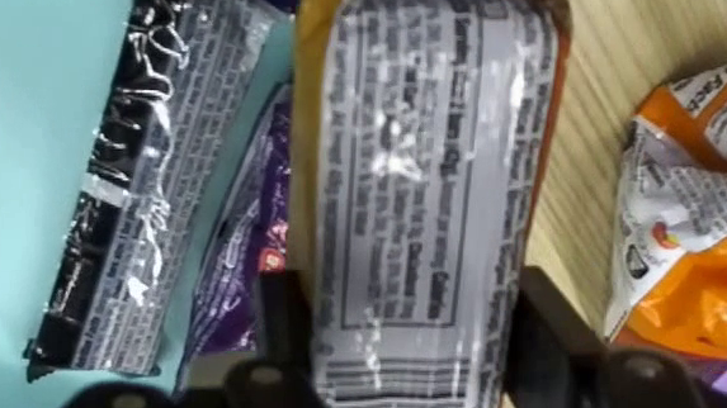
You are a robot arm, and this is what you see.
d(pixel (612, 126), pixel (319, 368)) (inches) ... 7.0
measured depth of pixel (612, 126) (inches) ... 12.0
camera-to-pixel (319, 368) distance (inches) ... 6.2
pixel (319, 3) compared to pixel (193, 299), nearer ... pixel (319, 3)
